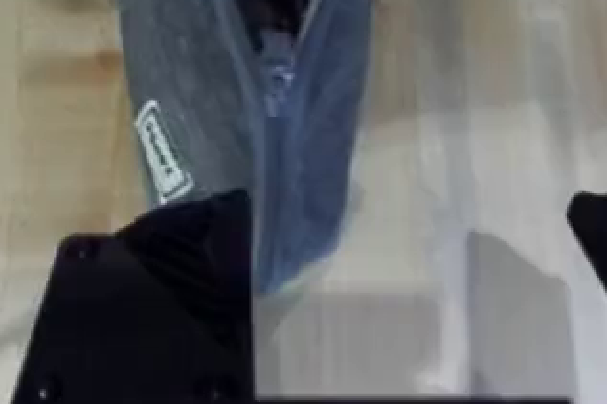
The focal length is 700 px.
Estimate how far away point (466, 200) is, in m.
0.306
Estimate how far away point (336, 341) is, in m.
0.287
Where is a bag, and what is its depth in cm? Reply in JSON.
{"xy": [246, 92], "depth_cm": 21.9}
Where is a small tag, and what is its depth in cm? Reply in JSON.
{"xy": [173, 179], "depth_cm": 25.9}
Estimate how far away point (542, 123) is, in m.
0.317
